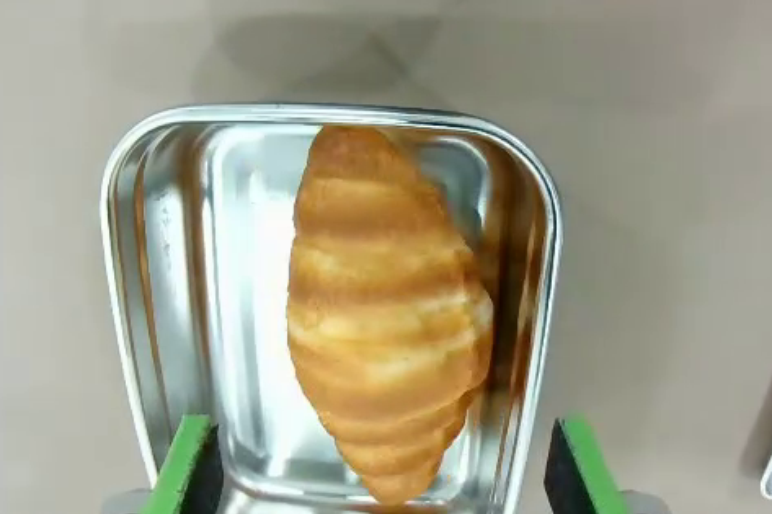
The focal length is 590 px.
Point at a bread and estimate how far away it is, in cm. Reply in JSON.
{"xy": [389, 309], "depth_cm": 17.4}
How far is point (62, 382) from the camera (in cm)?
25.2
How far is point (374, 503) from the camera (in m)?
0.239
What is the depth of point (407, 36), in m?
0.186
